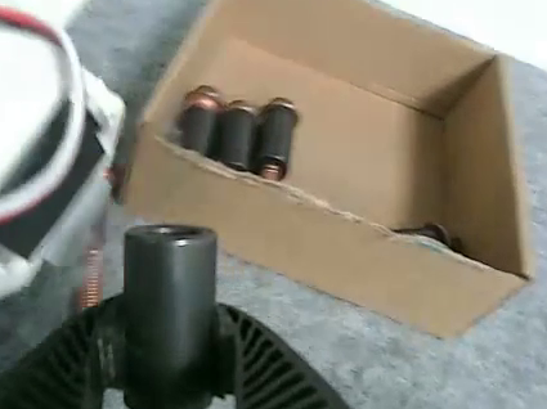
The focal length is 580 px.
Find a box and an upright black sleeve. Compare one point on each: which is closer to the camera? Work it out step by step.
Box: at (314, 241), depth ≈ 22.2 cm
Upright black sleeve: at (169, 308), depth ≈ 10.7 cm
Depths: 10.7 < 22.2
Answer: upright black sleeve
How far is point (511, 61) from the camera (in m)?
0.427
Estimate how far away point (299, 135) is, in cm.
30.6
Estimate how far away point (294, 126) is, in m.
0.285
